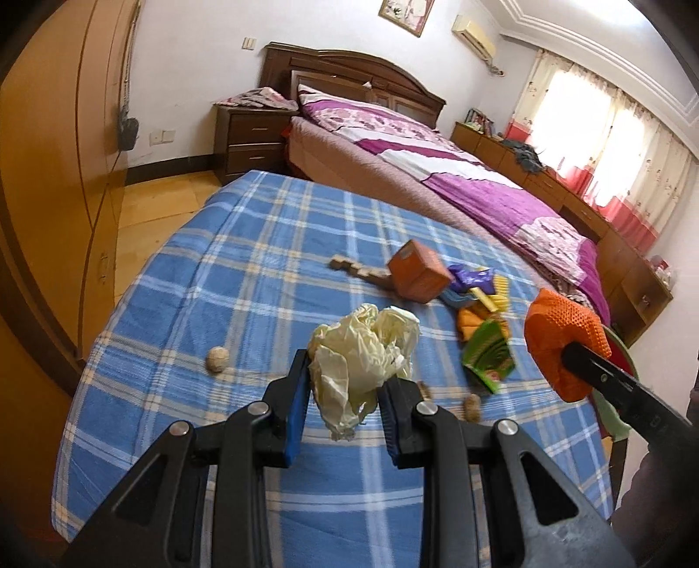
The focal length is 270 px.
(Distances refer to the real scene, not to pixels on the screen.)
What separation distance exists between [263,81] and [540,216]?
1.965 metres

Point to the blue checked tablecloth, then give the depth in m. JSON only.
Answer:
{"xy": [245, 280], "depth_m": 0.242}

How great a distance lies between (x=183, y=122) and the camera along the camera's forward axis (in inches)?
49.56

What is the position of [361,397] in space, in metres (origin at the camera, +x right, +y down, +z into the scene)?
(0.006, 0.039, 0.091)

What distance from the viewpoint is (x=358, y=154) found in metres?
1.152

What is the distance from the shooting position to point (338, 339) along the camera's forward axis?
10.0 cm

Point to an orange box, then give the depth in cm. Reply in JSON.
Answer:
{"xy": [417, 271], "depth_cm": 25.4}

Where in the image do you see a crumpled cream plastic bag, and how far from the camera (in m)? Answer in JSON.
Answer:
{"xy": [363, 350], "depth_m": 0.093}

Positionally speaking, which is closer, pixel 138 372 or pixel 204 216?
pixel 138 372

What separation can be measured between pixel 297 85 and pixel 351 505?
6.696ft

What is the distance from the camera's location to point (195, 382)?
158 millimetres

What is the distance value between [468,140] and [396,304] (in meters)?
3.525

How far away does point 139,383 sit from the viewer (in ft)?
0.456

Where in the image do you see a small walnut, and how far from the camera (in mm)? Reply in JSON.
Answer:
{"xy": [217, 359], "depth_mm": 170}

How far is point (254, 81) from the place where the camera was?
1.337 meters

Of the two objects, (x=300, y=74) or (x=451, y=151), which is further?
(x=451, y=151)

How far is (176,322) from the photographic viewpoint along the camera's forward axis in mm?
185

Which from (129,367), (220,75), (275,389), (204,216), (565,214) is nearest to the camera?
(275,389)

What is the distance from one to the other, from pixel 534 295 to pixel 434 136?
2240 millimetres

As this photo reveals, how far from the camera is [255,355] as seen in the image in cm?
19.1

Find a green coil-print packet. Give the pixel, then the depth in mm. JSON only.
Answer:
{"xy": [487, 354], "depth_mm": 236}

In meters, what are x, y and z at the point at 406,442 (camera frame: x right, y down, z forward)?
(0.017, 0.045, 0.067)
